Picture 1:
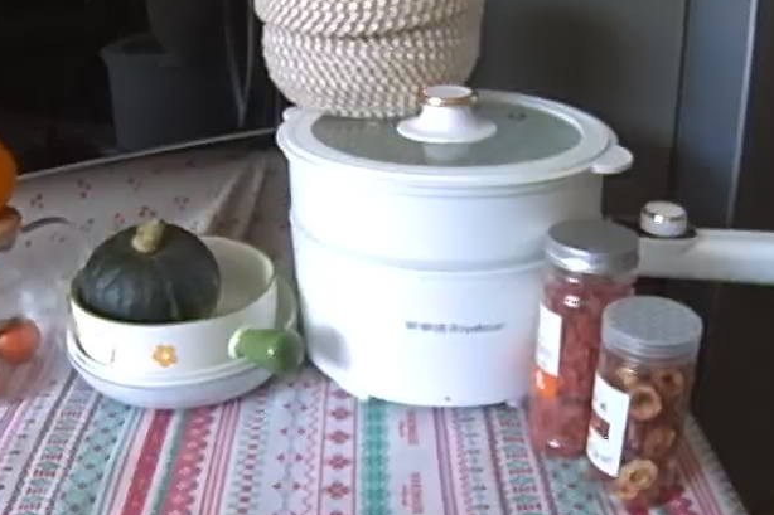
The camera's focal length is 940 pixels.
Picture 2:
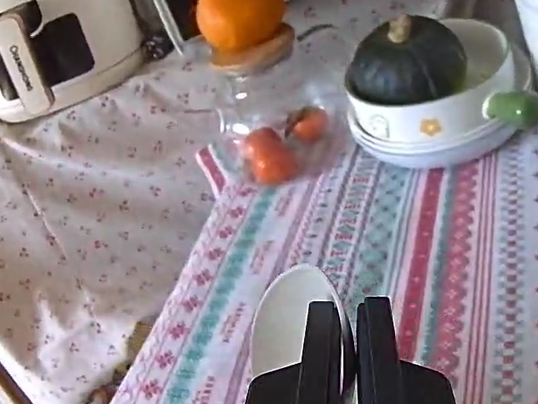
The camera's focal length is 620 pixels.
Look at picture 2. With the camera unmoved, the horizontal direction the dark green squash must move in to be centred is left.
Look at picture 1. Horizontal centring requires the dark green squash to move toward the right.
